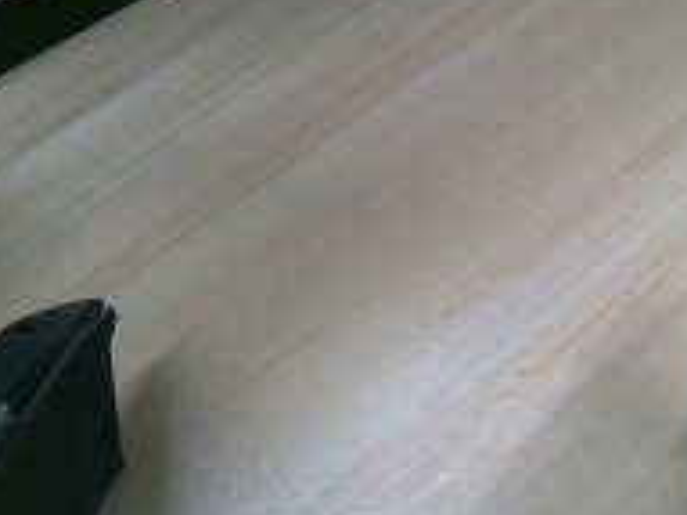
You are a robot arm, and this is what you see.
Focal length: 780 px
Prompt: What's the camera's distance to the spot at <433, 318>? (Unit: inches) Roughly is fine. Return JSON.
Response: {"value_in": 4}

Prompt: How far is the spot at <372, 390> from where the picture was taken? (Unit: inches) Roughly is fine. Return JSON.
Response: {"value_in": 4}

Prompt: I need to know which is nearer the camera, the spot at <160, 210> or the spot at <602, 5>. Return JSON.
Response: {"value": "spot at <160, 210>"}

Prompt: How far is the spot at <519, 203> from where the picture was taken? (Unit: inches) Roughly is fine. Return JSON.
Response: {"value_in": 5}

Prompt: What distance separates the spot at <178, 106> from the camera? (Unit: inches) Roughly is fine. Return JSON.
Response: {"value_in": 5}

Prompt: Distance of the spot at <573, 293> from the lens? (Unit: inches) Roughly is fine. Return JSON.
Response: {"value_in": 5}

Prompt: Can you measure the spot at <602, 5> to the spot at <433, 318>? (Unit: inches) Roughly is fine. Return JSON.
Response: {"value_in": 3}

